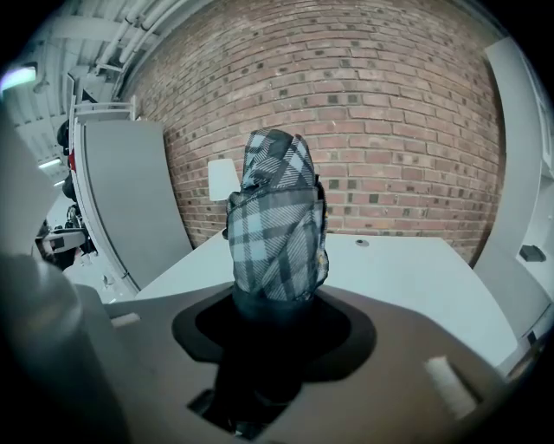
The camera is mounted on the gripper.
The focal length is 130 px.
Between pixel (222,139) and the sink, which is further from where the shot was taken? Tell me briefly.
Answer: This image doesn't seem to have a sink in it.
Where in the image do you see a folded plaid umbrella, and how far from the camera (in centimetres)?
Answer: (277,217), 6.9 cm
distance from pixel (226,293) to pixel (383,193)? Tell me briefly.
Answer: Roughly 63.5 cm in a straight line.
